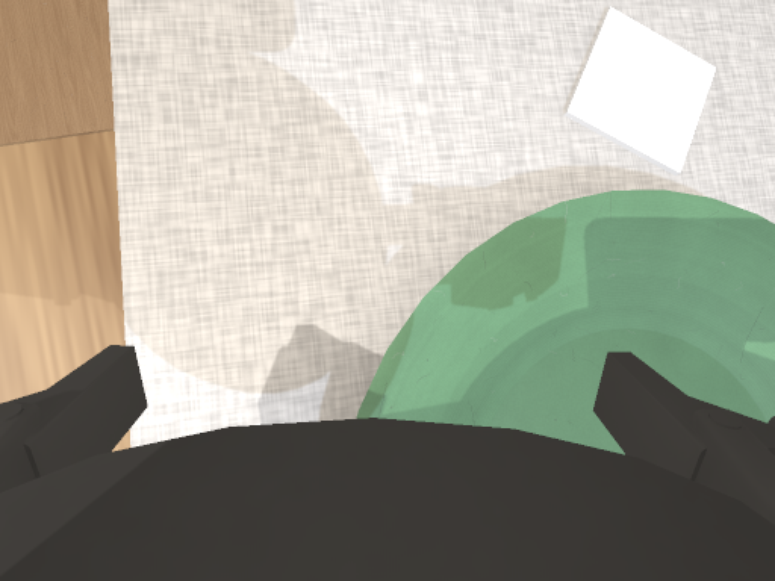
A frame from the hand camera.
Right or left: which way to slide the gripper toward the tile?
right
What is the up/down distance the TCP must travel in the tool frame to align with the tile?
up 6.7cm
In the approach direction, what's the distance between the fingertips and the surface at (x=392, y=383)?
~2.3cm
